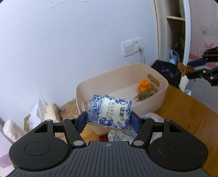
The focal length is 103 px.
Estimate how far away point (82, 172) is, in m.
0.04
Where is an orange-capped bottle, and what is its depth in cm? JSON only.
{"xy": [144, 85], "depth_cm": 34.9}
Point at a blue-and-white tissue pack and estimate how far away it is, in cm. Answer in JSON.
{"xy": [109, 112], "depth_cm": 13.2}
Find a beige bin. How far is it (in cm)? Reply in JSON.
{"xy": [162, 92], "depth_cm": 26.5}
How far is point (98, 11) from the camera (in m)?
0.33
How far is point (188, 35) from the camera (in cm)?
45.1
